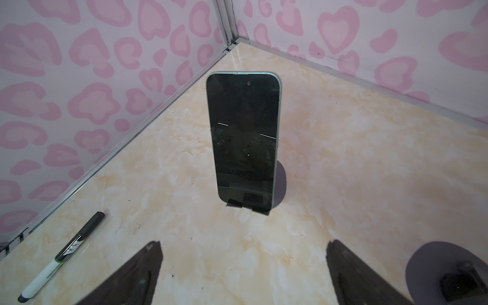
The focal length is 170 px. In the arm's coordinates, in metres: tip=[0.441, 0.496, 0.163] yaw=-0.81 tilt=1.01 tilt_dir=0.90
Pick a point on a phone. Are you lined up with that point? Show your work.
Phone: at (243, 94)
Where the gripper would land, going straight down: (268, 257)
Offset right in the picture ~ -0.001 m
Offset up in the picture ~ 0.115 m
Picture right, in the arm's axes = (cos(yaw), sin(yaw)) = (cos(-0.81), sin(-0.81)) = (0.689, -0.724)
Picture up, in the arm's axes = (-sin(yaw), cos(yaw)) = (0.724, 0.689)
Move = offset right * picture right + offset up * picture up = -0.001 * (0.689, -0.724) + 0.115 * (0.724, 0.689) = (0.083, 0.080) m
Target = tip + move = (0.441, 0.496) + (0.083, 0.080) = (0.524, 0.576) m
Length of the move = sqrt(0.083**2 + 0.080**2) = 0.115 m
Lined up (within 0.02 m)? 0.115 >= 0.02, so no
